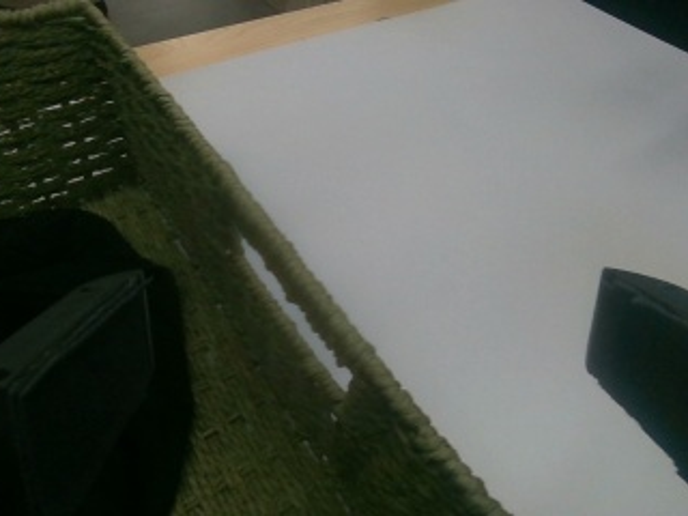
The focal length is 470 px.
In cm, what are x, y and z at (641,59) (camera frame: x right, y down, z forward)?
(33.3, -22.3, 53.7)

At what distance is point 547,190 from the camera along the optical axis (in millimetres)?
369

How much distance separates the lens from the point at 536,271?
1.032 feet

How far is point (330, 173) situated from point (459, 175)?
101mm

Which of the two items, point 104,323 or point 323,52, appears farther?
point 323,52

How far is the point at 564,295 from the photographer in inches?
12.02

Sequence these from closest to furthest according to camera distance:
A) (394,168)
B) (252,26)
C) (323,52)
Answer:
1. (394,168)
2. (323,52)
3. (252,26)

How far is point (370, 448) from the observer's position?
0.15 m

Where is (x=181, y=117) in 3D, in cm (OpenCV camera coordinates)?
(-6.4, -5.6, 18.1)

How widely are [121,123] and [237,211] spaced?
0.17 m

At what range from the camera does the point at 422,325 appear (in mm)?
276

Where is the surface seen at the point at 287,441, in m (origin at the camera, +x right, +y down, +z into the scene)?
(-0.027, 0.086, 0.218)

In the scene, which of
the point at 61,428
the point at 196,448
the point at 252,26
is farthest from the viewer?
the point at 252,26

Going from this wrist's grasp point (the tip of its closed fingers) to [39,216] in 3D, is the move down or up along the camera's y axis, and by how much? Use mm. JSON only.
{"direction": "up", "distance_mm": 31}

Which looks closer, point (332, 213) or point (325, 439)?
point (325, 439)

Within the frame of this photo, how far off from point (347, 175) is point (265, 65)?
0.17 metres

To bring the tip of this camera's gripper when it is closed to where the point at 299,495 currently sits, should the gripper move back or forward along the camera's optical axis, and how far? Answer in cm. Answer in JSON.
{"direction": "forward", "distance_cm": 9.0}

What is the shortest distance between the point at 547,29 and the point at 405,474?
581 millimetres

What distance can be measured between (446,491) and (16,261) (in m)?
0.23

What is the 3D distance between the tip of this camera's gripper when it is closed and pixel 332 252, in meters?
0.19

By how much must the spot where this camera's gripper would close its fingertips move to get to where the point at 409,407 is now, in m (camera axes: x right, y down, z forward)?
(0.013, 0.031, 0.006)

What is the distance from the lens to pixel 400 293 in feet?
0.95

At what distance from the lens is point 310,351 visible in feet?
0.58

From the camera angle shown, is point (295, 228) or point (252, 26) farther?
point (252, 26)

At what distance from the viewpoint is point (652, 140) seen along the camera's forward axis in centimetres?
43.2

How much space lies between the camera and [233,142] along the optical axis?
14.14 inches

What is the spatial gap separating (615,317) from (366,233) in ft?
0.78
